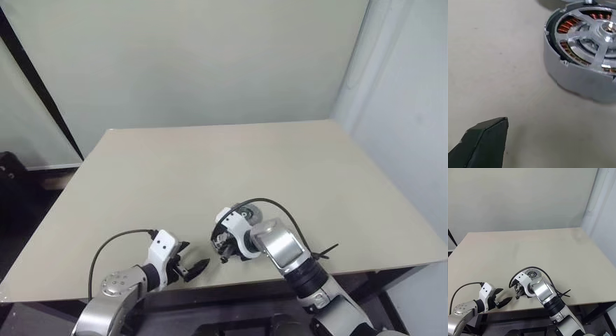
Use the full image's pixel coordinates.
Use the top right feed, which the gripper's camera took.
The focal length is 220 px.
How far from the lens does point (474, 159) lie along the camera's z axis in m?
0.07

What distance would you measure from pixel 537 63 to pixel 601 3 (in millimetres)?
77

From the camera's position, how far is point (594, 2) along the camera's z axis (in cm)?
19.5

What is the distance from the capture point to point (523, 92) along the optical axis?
0.17 meters

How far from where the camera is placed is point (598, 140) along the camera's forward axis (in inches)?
5.57

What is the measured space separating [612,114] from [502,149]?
91 millimetres

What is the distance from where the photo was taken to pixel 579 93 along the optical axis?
162 millimetres

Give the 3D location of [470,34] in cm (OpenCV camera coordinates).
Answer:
(-5.2, -4.3, 20.1)

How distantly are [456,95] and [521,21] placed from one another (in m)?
0.09

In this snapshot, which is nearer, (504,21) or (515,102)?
(515,102)

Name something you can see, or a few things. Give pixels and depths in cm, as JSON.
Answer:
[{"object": "round motor housing", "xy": [593, 54], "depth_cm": 15.1}]

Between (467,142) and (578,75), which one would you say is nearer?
(467,142)

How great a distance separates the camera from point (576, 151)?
0.450 ft

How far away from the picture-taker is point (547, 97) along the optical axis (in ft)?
0.54

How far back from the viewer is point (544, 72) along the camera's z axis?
177 millimetres

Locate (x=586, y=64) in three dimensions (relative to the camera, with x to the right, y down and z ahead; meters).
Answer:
(0.035, -0.012, 0.143)
